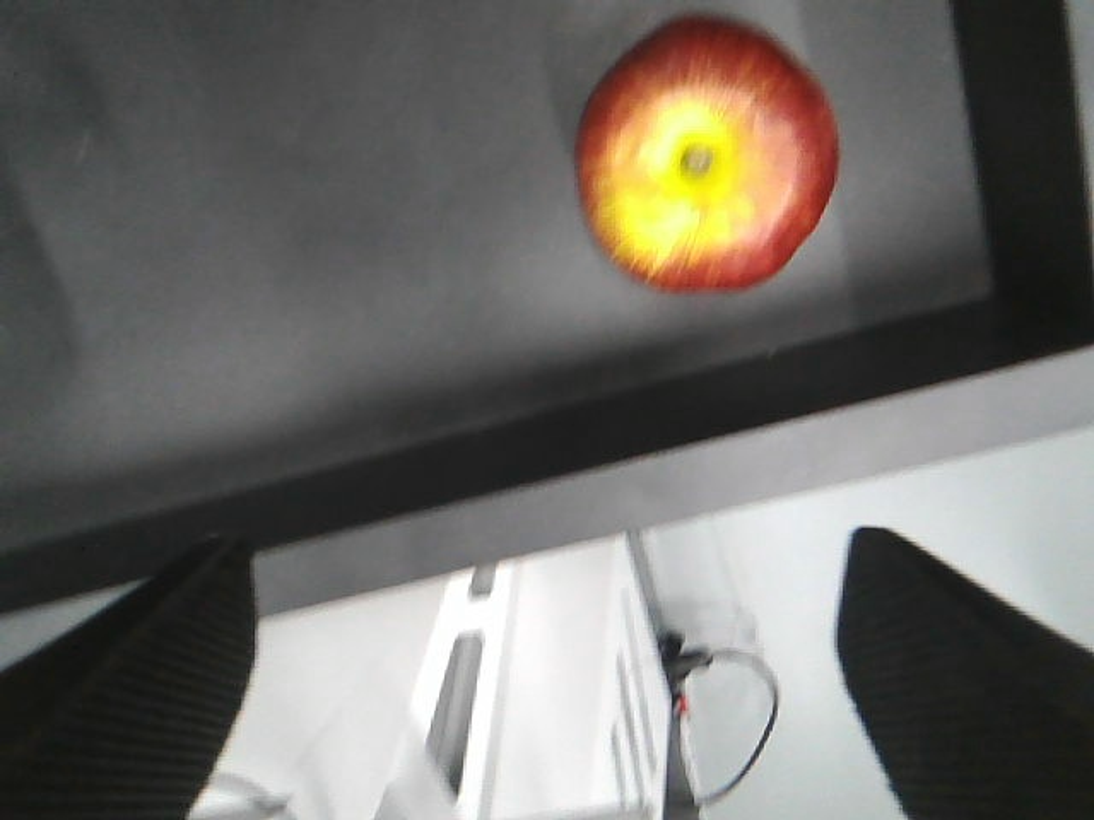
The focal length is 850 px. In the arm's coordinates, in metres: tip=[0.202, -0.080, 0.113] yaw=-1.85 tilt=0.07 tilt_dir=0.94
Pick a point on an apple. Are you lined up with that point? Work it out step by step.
Apple: pixel (708, 152)
Spot straight below the gripper: (578, 287)
Gap right in the image ≈ 0.032 m
Gap up in the image ≈ 0.053 m
Image right, in the arm's axes = (cos(yaw), sin(yaw)) = (cos(-1.85), sin(-1.85)) = (-0.276, -0.961)
Image up, in the arm's axes = (-sin(yaw), cos(yaw)) = (0.961, -0.276)
Move = gap right × image right + gap up × image up = 0.032 × (-0.276, -0.961) + 0.053 × (0.961, -0.276) = (0.042, -0.045) m
Target = tip + move = (0.202, -0.080) + (0.042, -0.045) = (0.244, -0.125) m
Length of the move = √(0.042² + (-0.045)²) = 0.062 m
Lined up (within 0.02 m)? 0.062 ≥ 0.02, so no
